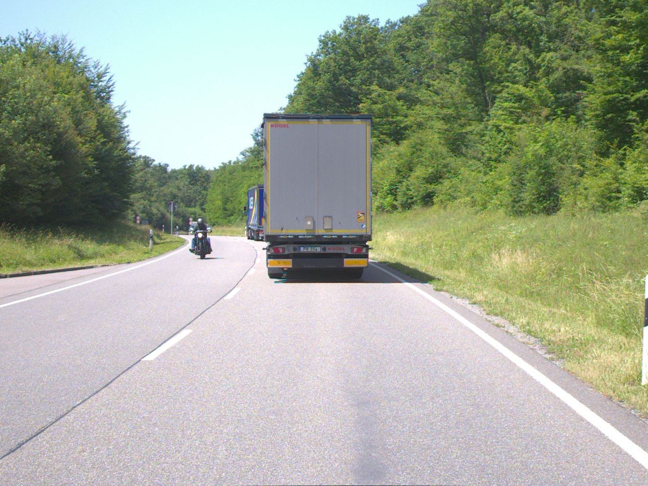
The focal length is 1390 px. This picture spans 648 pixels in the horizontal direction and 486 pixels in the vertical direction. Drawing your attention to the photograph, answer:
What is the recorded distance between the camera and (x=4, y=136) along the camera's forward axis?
2204 inches

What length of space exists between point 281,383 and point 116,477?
4717mm

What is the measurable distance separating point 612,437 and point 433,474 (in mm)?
1957

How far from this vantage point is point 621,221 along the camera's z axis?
4174cm

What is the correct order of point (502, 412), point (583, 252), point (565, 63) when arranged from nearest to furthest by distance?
point (502, 412) < point (583, 252) < point (565, 63)

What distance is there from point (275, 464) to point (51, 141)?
50972 millimetres

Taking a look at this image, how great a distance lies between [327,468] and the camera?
27.9 ft

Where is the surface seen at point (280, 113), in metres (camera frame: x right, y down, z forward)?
(-0.99, -2.95, 31.76)

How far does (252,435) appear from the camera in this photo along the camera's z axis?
9727 mm

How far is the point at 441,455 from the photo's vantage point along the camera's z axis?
900cm

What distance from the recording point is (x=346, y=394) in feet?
39.7

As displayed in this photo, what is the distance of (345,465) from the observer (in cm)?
858

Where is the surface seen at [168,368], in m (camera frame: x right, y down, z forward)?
(-1.60, 1.28, 14.28)

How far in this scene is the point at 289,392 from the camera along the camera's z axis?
12198mm

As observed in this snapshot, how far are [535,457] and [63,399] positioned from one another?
4.54 m

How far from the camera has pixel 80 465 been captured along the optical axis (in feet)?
28.0

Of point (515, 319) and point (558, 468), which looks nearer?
point (558, 468)

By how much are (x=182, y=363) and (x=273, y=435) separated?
5.09 m

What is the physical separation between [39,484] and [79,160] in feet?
199

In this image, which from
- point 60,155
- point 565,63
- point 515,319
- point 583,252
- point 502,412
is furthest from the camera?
point 565,63

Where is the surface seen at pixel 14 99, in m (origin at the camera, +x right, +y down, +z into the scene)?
(-12.70, -5.84, 57.19)

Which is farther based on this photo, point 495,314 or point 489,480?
point 495,314

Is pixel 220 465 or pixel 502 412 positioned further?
pixel 502 412
